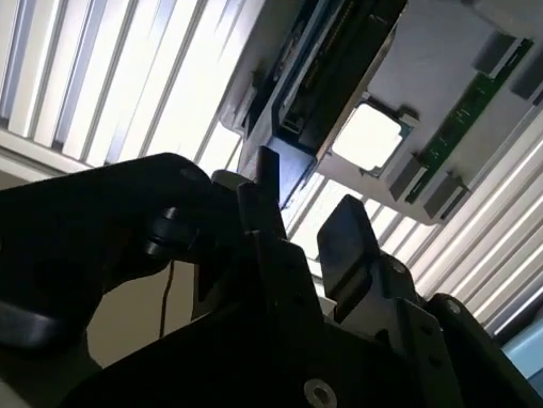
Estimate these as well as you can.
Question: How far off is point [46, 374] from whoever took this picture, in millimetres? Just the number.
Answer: 63

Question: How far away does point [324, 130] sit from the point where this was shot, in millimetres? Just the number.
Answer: 166

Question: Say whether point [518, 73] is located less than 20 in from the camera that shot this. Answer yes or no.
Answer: Yes

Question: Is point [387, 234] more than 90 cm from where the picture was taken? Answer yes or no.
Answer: No

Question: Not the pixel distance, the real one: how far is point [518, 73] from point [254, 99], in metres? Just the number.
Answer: 0.190

